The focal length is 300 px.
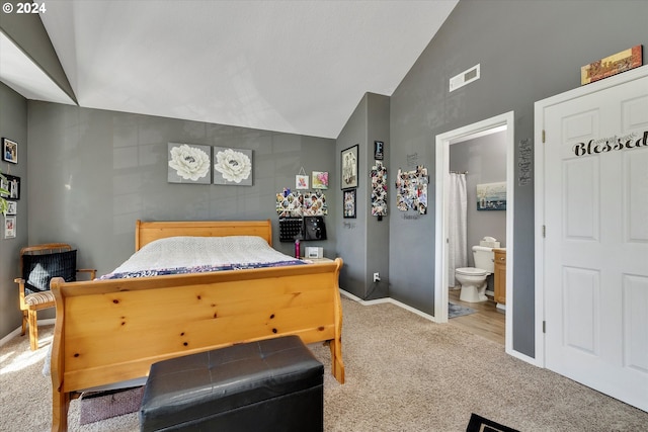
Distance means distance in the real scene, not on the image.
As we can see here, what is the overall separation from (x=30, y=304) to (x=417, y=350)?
3395mm

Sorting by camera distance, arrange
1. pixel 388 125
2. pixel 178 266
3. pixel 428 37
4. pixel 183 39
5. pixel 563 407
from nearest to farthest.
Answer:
pixel 563 407 < pixel 178 266 < pixel 183 39 < pixel 428 37 < pixel 388 125

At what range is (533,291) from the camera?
7.89 feet

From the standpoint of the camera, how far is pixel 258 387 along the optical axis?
4.51 ft

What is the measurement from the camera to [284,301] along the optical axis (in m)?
2.04

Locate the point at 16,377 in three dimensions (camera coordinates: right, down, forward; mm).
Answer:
(-2267, 1195, 2197)

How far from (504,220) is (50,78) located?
5.53 metres

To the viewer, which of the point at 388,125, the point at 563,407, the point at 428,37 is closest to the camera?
the point at 563,407

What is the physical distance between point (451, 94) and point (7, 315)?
195 inches

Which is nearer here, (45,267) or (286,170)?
(45,267)

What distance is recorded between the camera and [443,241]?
3268 millimetres

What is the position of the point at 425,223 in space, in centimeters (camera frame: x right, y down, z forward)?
(119, 8, 347)

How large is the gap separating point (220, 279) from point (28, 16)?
2.55 meters

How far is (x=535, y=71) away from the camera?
2391 millimetres

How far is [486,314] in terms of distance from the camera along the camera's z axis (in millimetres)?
3643

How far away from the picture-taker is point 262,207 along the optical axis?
14.1ft

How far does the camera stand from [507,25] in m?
2.60

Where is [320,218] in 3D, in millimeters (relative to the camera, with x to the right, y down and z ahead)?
(-55, 31, 4633)

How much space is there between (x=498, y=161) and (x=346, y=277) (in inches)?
112

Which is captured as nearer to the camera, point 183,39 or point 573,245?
point 573,245

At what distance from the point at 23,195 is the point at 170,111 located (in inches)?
69.4

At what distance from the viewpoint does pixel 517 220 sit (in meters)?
2.52

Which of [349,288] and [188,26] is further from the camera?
[349,288]
